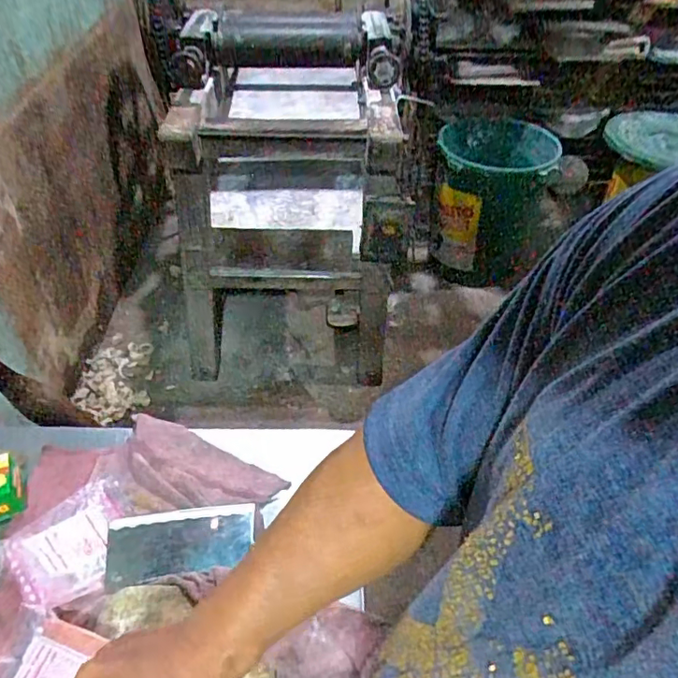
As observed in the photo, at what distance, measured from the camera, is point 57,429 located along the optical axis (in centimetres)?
74.9

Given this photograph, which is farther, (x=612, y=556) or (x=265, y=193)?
(x=265, y=193)

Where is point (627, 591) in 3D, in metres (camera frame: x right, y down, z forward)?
(0.100, 0.088, 0.191)

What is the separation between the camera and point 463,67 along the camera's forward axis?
1703 millimetres

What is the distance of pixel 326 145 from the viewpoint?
4.724ft

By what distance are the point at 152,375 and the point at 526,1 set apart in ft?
5.71

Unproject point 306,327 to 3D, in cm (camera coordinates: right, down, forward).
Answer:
(-12.0, -3.8, 193.5)

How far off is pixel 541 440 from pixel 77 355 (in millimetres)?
1934

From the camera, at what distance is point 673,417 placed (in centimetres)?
19.3

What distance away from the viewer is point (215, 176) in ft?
5.37

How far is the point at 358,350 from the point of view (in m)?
1.98

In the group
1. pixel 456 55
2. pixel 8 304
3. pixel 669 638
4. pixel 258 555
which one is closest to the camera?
pixel 669 638

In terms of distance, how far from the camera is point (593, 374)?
234 mm

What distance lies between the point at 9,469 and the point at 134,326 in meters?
1.48

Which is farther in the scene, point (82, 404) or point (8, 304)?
point (82, 404)

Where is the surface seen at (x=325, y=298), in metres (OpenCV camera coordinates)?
(-0.051, -0.144, 1.977)

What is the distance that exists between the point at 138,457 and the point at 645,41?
2.17 m

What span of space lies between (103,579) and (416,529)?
40.7cm

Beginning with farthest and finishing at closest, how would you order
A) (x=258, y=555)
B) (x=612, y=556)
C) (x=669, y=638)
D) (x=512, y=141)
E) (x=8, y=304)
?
1. (x=512, y=141)
2. (x=8, y=304)
3. (x=258, y=555)
4. (x=612, y=556)
5. (x=669, y=638)

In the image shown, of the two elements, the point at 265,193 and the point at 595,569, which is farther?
the point at 265,193

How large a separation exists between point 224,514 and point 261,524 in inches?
1.84

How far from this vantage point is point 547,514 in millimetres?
227

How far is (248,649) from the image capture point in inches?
14.40
